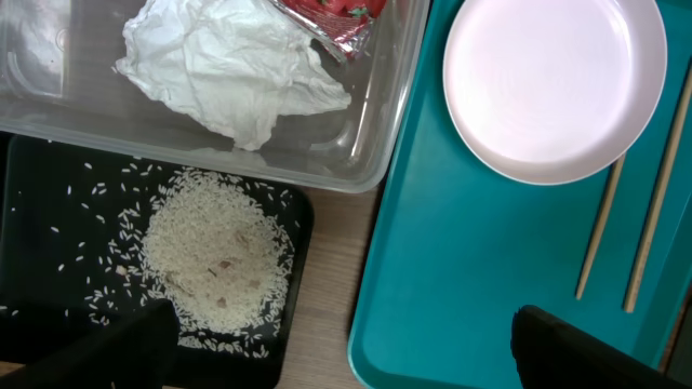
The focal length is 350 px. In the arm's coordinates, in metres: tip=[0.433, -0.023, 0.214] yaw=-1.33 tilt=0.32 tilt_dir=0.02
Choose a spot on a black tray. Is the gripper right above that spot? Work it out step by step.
Black tray: pixel (39, 292)
Spot straight below the gripper: (328, 199)
Gap right in the picture ~ -0.256 m
Gap up in the picture ~ -0.083 m
Picture right, in the arm's axes = (cos(yaw), sin(yaw)) = (cos(-1.33), sin(-1.33)) = (0.238, -0.971)
Picture up, in the arm's axes = (-sin(yaw), cos(yaw)) = (0.971, 0.238)
Move = gap right * picture right + gap up * picture up = -0.256 * (0.238, -0.971) + (-0.083) * (0.971, 0.238) = (-0.142, 0.229) m
Goal = tip + move = (0.433, -0.023) + (-0.142, 0.229) = (0.291, 0.206) m
Length of the move = sqrt((-0.142)**2 + 0.229**2) = 0.269 m
Lined up (within 0.02 m)? 0.269 >= 0.02, so no
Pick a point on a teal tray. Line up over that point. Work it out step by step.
Teal tray: pixel (481, 237)
Spot straight below the gripper: (328, 199)
Gap right in the picture ~ 0.142 m
Gap up in the picture ~ -0.035 m
Picture right, in the arm's axes = (cos(yaw), sin(yaw)) = (cos(-1.33), sin(-1.33)) = (0.238, -0.971)
Picture up, in the arm's axes = (-sin(yaw), cos(yaw)) = (0.971, 0.238)
Move = gap right * picture right + gap up * picture up = 0.142 * (0.238, -0.971) + (-0.035) * (0.971, 0.238) = (0.000, -0.146) m
Goal = tip + move = (0.433, -0.023) + (0.000, -0.146) = (0.433, -0.169) m
Length of the move = sqrt(0.000**2 + (-0.146)**2) = 0.146 m
Lined up before moving (within 0.02 m)? 0.146 >= 0.02, so no
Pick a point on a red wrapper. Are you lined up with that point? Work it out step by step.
Red wrapper: pixel (337, 21)
Spot straight below the gripper: (328, 199)
Gap right in the picture ~ 0.006 m
Gap up in the picture ~ 0.138 m
Picture right, in the arm's axes = (cos(yaw), sin(yaw)) = (cos(-1.33), sin(-1.33)) = (0.238, -0.971)
Picture up, in the arm's axes = (-sin(yaw), cos(yaw)) = (0.971, 0.238)
Move = gap right * picture right + gap up * picture up = 0.006 * (0.238, -0.971) + 0.138 * (0.971, 0.238) = (0.135, 0.027) m
Goal = tip + move = (0.433, -0.023) + (0.135, 0.027) = (0.568, 0.004) m
Length of the move = sqrt(0.135**2 + 0.027**2) = 0.138 m
Lined up (within 0.02 m)? 0.138 >= 0.02, so no
